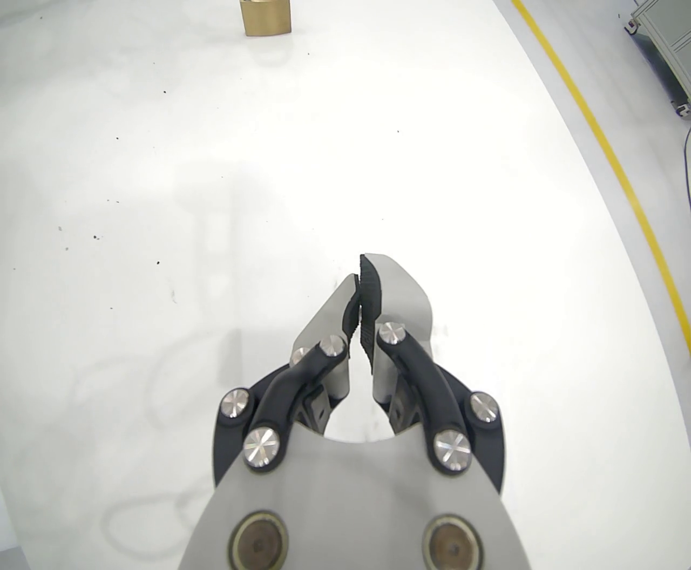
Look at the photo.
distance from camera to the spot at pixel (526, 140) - 26.4 cm
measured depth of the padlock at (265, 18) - 22.4 cm
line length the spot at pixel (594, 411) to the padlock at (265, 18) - 46.6 cm
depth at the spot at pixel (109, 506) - 14.8 cm
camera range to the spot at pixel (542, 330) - 22.2 cm
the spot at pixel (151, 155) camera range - 20.0 cm
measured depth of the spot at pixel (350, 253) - 20.7 cm
